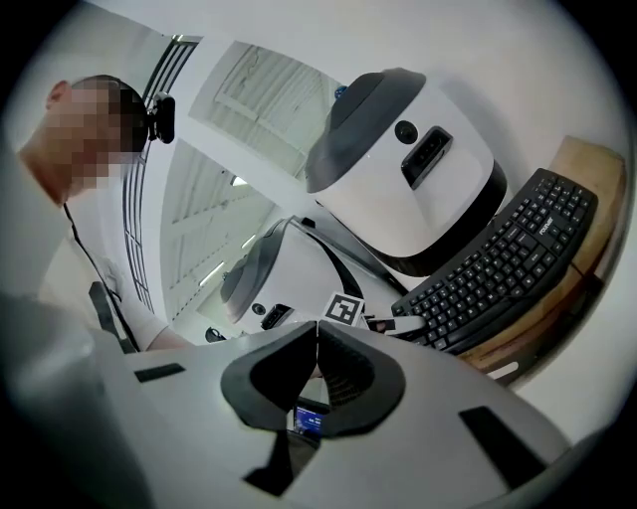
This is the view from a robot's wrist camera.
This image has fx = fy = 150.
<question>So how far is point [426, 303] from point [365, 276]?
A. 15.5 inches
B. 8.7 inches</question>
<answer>A.</answer>
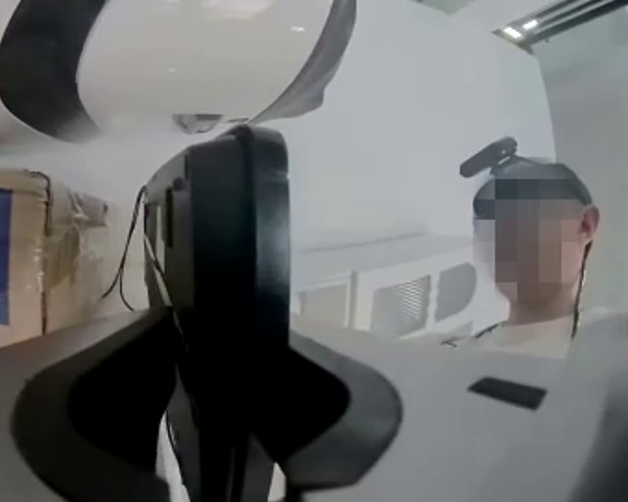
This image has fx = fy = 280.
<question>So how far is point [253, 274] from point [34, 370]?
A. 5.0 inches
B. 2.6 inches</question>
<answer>B.</answer>
